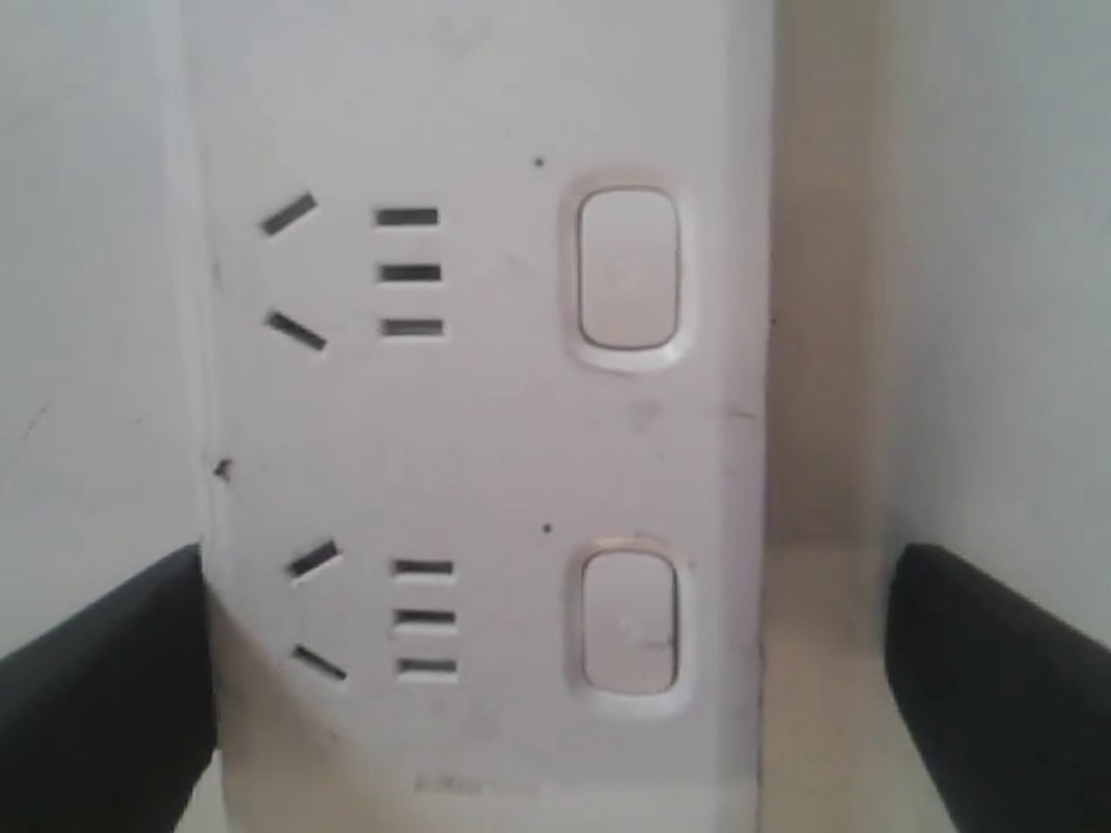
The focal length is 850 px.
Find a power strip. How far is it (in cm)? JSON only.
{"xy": [469, 436], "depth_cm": 9.5}
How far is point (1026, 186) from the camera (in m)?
0.119
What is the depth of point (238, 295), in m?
0.096
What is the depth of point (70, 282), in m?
0.145
